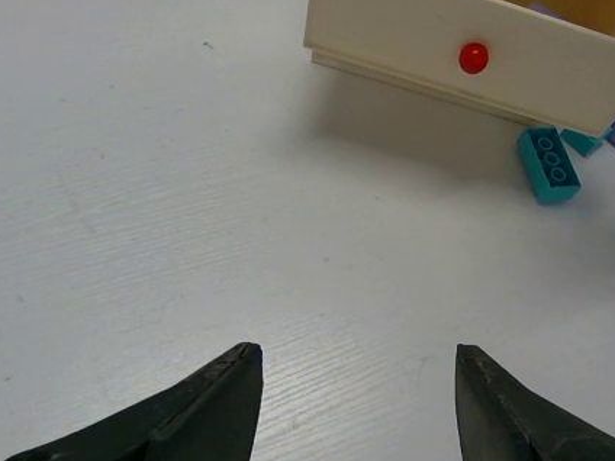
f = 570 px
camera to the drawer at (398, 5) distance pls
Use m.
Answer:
about 0.349 m
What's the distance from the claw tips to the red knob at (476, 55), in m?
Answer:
about 0.284 m
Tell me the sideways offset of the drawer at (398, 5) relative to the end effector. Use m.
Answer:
0.017 m right
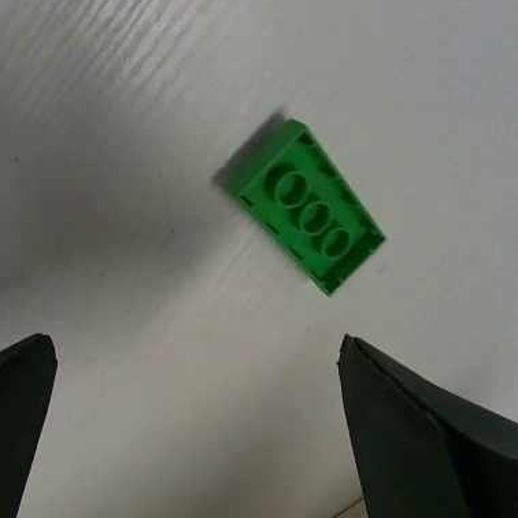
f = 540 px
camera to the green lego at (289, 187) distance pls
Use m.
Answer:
about 0.183 m
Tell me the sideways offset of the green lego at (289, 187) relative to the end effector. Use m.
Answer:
0.030 m right
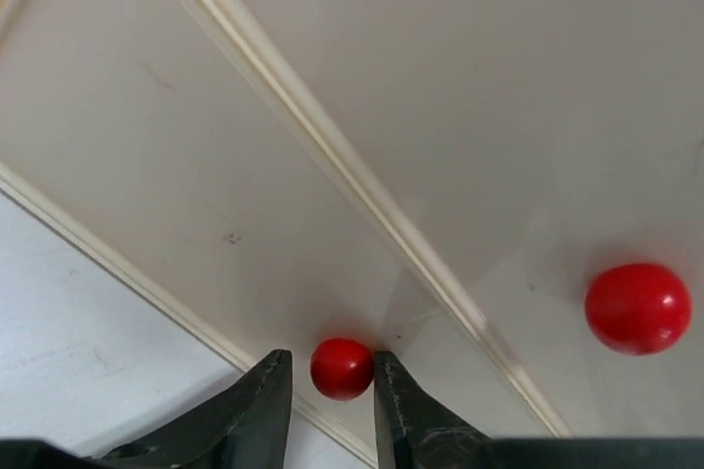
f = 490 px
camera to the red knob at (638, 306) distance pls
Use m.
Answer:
about 0.098 m
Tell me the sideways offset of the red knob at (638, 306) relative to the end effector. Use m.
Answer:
0.063 m right
